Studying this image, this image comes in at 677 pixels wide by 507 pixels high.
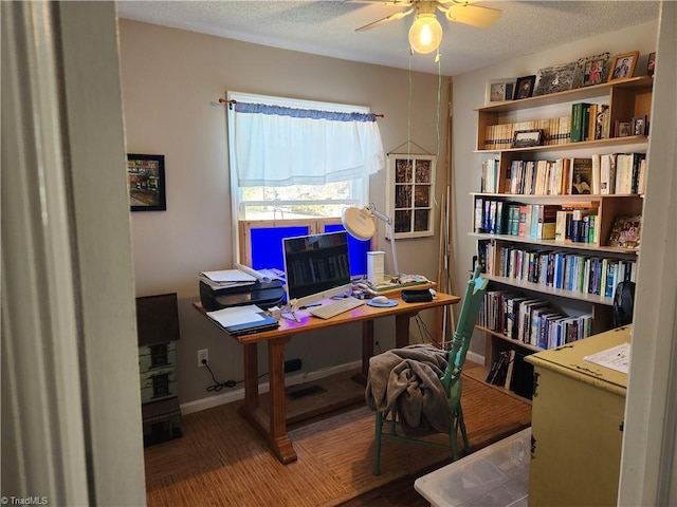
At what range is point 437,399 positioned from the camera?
87.1 inches

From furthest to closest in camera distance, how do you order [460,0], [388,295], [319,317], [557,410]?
[388,295] > [319,317] > [460,0] > [557,410]

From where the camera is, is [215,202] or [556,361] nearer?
[556,361]

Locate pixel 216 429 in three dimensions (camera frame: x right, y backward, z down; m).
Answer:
(-0.75, -2.85, 1.09)

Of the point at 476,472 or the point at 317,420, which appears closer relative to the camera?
the point at 476,472

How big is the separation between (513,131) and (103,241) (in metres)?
3.43

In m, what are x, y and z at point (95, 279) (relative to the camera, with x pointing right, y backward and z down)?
(-0.24, -0.45, 0.03)

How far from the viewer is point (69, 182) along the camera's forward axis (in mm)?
429

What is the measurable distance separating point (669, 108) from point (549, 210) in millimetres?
2785

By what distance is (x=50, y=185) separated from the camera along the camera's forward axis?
0.41 meters

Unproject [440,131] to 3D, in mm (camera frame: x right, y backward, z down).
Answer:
(888, -4020, -1063)

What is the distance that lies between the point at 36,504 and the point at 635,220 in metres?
3.18

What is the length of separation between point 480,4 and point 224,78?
5.23 feet

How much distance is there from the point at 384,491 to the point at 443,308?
81.4 inches

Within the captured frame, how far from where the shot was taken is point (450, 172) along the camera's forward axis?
4059mm

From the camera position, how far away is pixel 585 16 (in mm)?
2615

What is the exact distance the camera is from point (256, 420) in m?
2.84

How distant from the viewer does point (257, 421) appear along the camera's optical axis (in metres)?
2.82

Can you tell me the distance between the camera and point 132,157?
2.73 meters

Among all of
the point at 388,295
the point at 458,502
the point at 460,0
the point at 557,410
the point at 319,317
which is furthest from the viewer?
the point at 388,295

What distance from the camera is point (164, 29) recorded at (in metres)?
2.75

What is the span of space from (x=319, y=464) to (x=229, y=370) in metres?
1.03

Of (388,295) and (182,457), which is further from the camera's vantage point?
(388,295)
